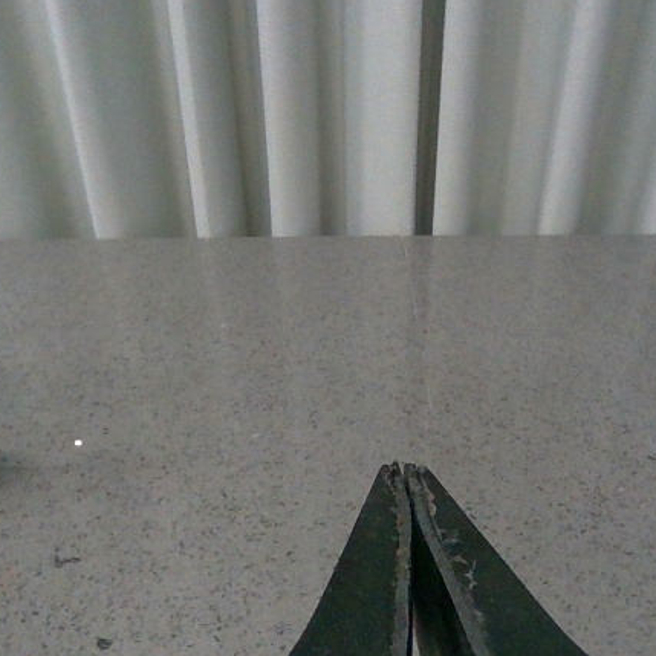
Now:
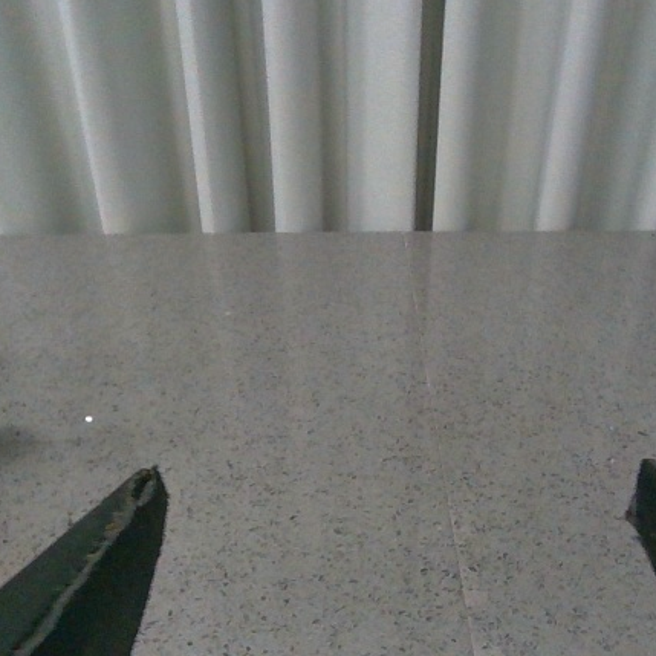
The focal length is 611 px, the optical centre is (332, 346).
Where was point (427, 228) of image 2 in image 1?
[427, 232]
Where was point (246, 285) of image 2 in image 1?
[242, 294]
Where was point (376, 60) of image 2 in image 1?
[375, 60]
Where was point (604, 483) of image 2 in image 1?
[613, 514]
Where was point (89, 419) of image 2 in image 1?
[78, 443]
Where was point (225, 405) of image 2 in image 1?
[219, 428]
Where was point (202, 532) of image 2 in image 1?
[195, 570]
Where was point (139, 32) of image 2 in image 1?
[130, 31]
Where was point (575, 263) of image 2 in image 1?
[580, 270]
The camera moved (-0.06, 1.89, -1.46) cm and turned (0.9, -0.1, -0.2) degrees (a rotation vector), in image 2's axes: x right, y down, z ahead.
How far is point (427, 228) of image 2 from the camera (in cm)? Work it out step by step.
In image 1: (427, 232)
Lens distortion: small
Without the rotation = (427, 232) rotated by (-0.9, 0.1, 0.2) degrees = (428, 242)
Shift in y = 242 − 228 = 14 px
Pixels from centre = 242 − 346 = -104 px
Depth = (focal length × move down − pixels from centre × move ahead) ÷ shift = (611 × 1.89 − (-104) × (-1.46)) ÷ 14 = (1154.79 − 151.84) ÷ 14 = 1002.95 ÷ 14 = 71.6 cm
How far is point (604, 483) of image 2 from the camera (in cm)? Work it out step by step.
In image 1: (613, 514)
Lens distortion: small
Without the rotation = (613, 514) rotated by (-0.9, 0.1, 0.2) degrees = (615, 525)
Shift in y = 525 − 483 = 42 px
Pixels from centre = 525 − 346 = 179 px
Depth = (focal length × move down − pixels from centre × move ahead) ÷ shift = (611 × 1.89 − 179 × (-1.46)) ÷ 42 = (1154.79 − (-261.34)) ÷ 42 = 1416.13 ÷ 42 = 33.7 cm
